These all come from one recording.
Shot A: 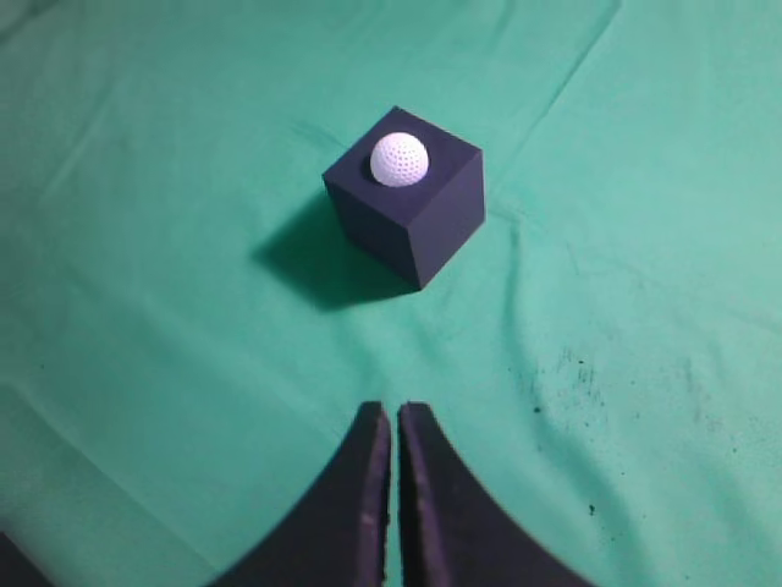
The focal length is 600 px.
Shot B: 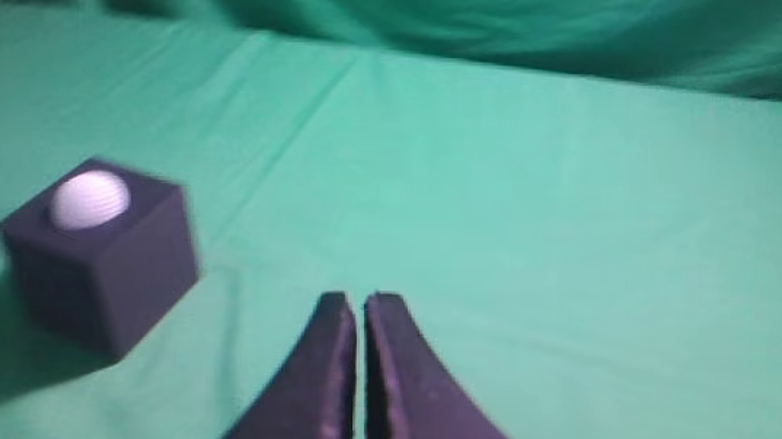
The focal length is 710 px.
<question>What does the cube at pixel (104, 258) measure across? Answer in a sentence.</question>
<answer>That'd be about 126 millimeters.</answer>
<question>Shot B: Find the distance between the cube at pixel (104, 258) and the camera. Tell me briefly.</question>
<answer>About 406 millimeters from the camera.</answer>
